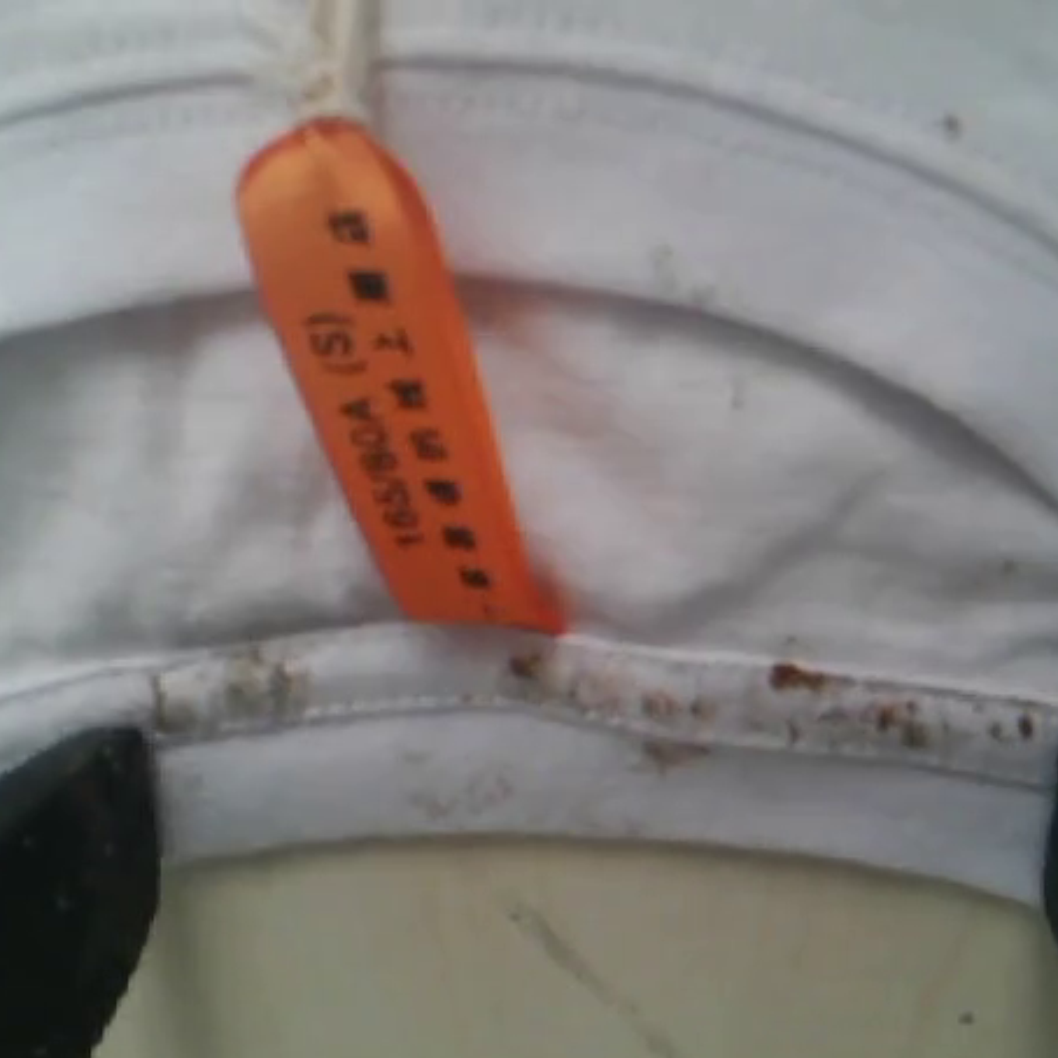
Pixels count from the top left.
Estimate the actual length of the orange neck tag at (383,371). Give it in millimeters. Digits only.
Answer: 46
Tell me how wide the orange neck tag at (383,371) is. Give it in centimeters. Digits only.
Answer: 1.4
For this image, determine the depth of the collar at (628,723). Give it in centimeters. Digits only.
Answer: 11.5
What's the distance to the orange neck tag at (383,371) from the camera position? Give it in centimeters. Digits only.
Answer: 9.5
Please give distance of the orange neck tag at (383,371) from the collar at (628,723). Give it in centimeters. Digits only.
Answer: 4.4
